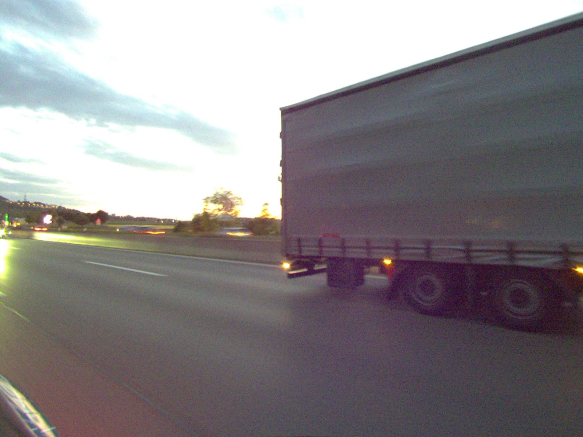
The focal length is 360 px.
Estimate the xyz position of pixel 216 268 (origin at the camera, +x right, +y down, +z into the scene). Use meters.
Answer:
(-2.44, 1.62, 12.09)

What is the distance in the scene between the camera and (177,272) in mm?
11390

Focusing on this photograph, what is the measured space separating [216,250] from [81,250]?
1133cm

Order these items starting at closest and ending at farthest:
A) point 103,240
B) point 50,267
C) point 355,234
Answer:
point 355,234 < point 50,267 < point 103,240

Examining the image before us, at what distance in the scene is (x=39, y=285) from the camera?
361 inches

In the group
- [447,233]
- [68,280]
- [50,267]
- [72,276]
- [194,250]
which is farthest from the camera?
[194,250]

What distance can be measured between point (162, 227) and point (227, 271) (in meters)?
21.7

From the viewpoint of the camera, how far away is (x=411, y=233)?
5.82m

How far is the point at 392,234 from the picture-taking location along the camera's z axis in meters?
6.03

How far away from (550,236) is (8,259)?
1989cm

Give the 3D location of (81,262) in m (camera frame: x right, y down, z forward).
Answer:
(-8.46, 1.70, 15.08)

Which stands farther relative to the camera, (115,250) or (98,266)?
(115,250)

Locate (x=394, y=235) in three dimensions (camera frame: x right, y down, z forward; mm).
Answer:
(1714, 276, 5995)

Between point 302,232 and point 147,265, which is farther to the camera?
point 147,265

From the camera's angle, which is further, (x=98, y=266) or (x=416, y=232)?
(x=98, y=266)

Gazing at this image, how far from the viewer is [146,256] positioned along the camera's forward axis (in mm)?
17479

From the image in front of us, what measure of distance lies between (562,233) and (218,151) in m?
7.42

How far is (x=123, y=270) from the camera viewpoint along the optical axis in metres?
12.0

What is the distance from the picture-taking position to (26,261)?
15.6m

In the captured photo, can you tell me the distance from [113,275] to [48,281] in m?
1.63

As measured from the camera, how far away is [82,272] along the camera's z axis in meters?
11.5

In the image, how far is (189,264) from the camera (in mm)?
13666

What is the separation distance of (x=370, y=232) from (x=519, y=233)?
2286 mm
